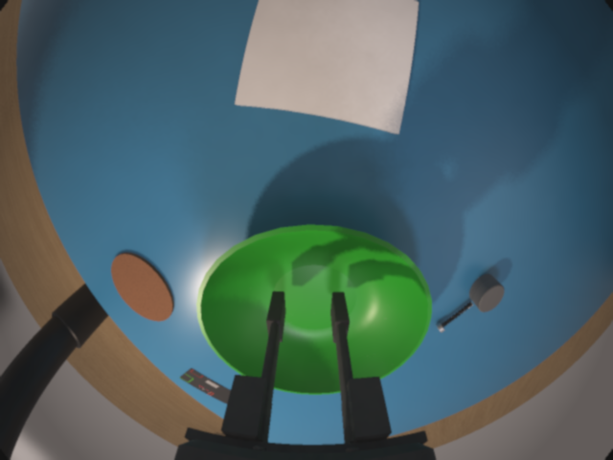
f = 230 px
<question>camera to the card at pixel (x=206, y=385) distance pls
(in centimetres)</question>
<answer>26.2 cm</answer>
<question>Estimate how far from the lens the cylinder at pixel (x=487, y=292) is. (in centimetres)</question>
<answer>16.0 cm</answer>
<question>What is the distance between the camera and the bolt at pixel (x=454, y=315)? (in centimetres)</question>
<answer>18.8 cm</answer>
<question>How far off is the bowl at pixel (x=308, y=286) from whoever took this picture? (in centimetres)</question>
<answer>18.0 cm</answer>
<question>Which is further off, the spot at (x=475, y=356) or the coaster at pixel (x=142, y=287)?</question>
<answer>the spot at (x=475, y=356)</answer>
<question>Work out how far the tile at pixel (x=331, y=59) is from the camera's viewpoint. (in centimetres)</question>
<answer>11.7 cm</answer>
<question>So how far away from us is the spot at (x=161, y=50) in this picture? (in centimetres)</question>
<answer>11.6 cm</answer>
